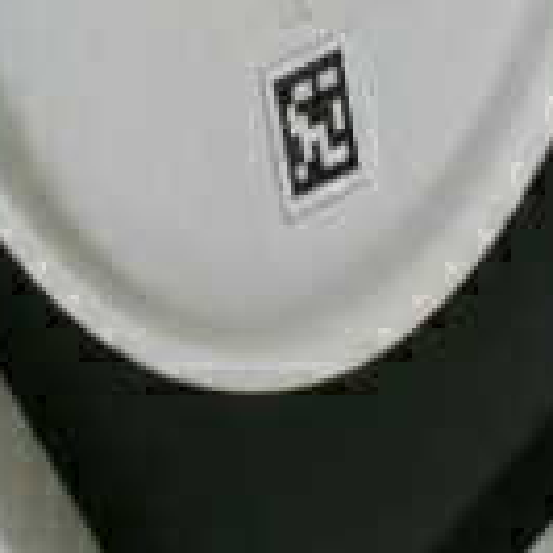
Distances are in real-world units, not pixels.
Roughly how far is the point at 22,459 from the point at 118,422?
0.087ft

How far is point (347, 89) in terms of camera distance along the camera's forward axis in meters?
0.18

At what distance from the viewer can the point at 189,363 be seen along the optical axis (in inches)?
7.36

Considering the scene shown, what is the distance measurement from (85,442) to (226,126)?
7.3 centimetres

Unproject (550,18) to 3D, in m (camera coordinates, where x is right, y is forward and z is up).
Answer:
(0.076, 0.175, 0.040)

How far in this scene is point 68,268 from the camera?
19.0 centimetres

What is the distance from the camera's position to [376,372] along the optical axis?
0.660 ft

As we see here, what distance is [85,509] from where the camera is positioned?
215mm

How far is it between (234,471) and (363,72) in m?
0.08

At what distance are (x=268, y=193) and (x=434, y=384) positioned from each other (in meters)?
0.06

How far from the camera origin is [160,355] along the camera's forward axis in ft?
0.61

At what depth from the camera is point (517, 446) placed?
202mm

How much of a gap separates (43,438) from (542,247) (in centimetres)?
15.6

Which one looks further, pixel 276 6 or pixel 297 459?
pixel 297 459

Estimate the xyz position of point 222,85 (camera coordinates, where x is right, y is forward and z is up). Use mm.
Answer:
(-15, 186, 30)

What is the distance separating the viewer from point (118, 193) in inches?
7.62

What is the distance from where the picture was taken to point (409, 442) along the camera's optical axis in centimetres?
20.4

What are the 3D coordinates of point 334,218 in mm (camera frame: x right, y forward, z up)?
(17, 189, 9)

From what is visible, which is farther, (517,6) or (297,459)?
(297,459)

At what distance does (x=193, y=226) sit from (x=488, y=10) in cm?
9.0

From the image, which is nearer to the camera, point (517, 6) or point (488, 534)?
point (517, 6)
